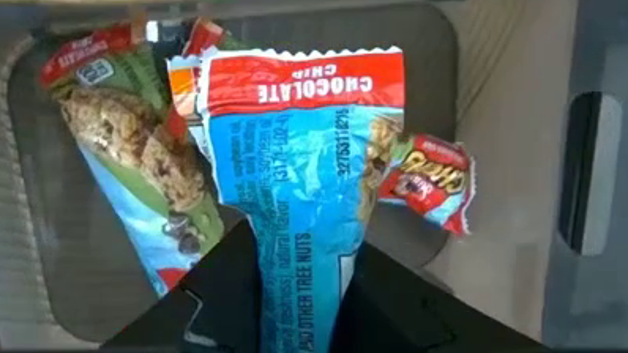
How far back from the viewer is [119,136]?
5.83 inches

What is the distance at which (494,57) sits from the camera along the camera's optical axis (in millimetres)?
221

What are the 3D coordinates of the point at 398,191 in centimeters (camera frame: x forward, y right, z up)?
(20.1, 3.1, -0.5)

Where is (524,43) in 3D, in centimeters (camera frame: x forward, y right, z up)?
(22.3, 8.6, 5.6)

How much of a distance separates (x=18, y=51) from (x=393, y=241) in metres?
0.170

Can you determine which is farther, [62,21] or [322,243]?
[62,21]

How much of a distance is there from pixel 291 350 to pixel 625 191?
0.471 ft

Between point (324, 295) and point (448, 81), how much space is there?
0.533ft

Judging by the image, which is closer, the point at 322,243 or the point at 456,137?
the point at 322,243

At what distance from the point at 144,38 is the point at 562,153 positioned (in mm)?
189

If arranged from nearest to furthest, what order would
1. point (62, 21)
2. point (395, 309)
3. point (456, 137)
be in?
point (395, 309), point (62, 21), point (456, 137)

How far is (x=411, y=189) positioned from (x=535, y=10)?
93mm

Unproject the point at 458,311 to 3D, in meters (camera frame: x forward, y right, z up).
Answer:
(0.071, 0.019, -0.018)

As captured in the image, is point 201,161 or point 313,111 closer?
point 313,111

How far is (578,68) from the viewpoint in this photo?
6.93 inches

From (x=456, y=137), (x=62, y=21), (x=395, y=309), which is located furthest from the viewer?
(x=456, y=137)

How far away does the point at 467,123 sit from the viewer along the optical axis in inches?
9.00

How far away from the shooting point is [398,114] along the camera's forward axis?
0.266ft

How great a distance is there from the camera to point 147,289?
194 mm

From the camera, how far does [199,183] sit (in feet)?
0.527

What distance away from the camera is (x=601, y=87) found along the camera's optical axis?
173 mm

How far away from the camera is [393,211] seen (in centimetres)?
23.2

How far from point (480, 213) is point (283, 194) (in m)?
0.179
